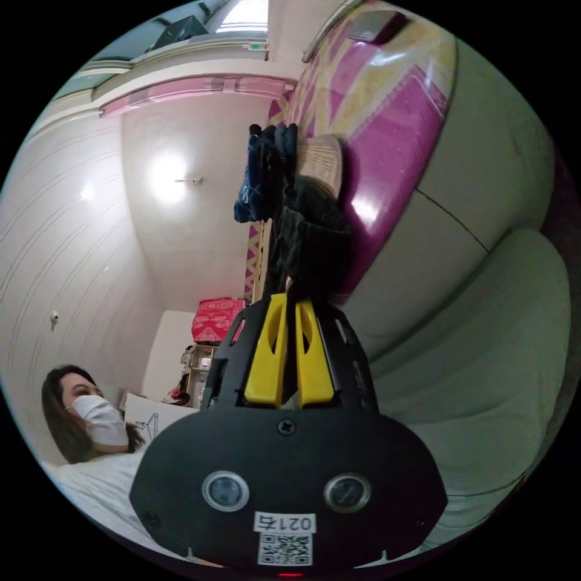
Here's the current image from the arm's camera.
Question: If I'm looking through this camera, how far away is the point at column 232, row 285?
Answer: 3.286 metres

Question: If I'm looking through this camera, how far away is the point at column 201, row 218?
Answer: 2.190 metres

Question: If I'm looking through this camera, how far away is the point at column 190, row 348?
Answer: 3.049 metres

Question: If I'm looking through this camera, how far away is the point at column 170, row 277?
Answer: 2.954 metres

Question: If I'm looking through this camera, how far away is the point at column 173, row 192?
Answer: 1.799 metres

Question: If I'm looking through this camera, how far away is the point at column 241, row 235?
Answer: 2.495 metres

